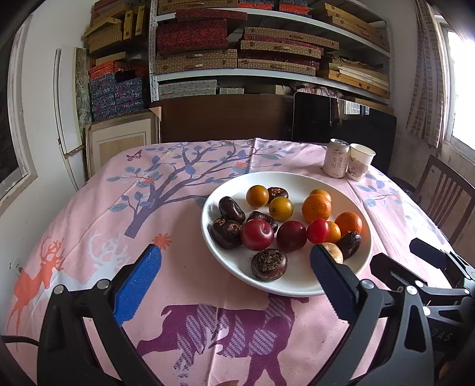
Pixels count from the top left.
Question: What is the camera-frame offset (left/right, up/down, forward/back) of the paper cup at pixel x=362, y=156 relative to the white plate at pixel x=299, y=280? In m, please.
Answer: right 0.23 m; up 0.20 m; forward 0.17 m

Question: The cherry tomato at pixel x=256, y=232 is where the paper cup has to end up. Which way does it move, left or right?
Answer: left

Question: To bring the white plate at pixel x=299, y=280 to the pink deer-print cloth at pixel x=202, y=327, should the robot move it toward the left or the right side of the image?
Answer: left

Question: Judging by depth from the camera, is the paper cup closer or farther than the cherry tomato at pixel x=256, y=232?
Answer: farther

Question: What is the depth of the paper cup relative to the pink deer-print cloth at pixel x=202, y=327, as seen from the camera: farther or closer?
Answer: farther

